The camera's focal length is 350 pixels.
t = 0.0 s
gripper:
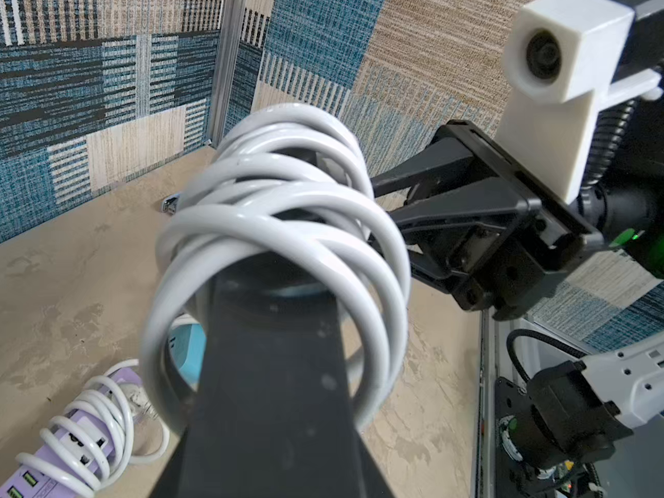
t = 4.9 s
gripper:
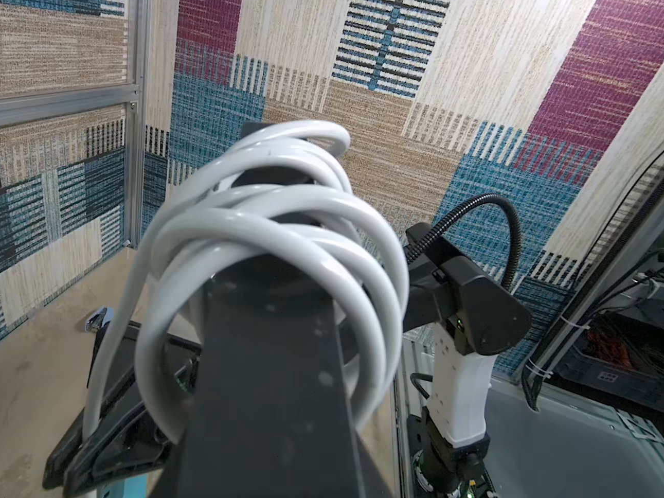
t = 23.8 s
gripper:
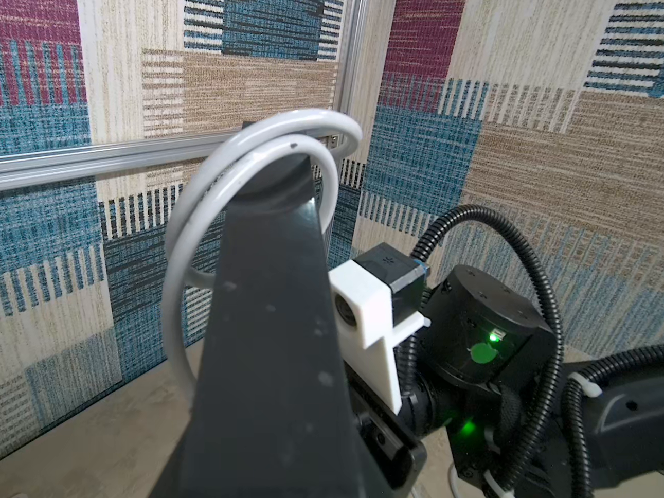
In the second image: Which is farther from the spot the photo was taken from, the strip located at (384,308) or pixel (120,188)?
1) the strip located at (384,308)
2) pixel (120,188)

2)

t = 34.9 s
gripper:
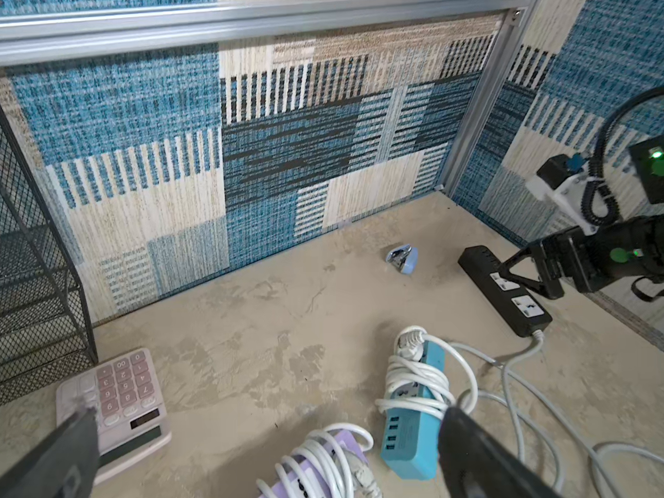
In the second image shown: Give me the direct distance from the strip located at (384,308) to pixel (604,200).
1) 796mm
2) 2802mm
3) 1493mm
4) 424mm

1)

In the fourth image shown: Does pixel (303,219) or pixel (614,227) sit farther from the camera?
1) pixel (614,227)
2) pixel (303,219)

2)

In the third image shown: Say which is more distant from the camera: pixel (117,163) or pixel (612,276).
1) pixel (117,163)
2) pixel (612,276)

2)

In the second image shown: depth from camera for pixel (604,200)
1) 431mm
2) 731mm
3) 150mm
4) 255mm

2)

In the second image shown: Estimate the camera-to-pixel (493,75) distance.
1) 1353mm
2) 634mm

2)

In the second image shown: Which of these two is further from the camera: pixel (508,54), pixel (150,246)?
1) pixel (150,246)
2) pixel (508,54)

2)

